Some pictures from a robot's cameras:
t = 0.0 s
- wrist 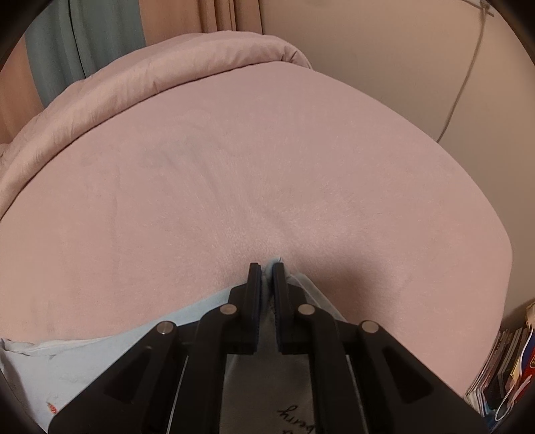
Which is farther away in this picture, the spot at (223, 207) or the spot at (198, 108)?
The spot at (198, 108).

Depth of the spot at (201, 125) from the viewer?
22.2 centimeters.

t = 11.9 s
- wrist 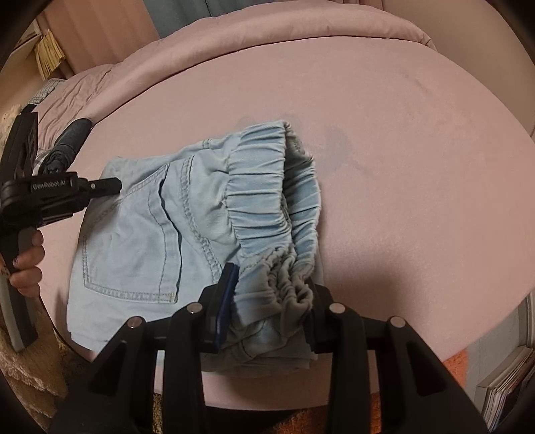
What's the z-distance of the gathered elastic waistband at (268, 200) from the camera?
9.7 centimeters.

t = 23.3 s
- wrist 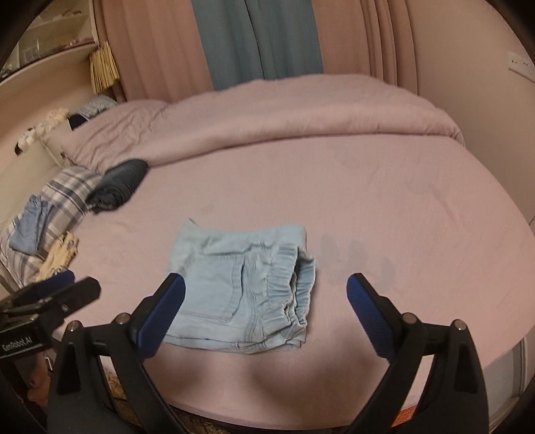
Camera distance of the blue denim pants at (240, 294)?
25.6 centimeters.

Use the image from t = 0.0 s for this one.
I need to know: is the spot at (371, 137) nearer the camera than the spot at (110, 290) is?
No.

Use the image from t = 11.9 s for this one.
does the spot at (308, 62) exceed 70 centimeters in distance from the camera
No.

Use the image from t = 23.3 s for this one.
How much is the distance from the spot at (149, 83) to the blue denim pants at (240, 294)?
162.9 centimeters.

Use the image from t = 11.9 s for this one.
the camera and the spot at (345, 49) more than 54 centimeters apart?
No.

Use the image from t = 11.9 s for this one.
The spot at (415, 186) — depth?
13.2 centimeters.

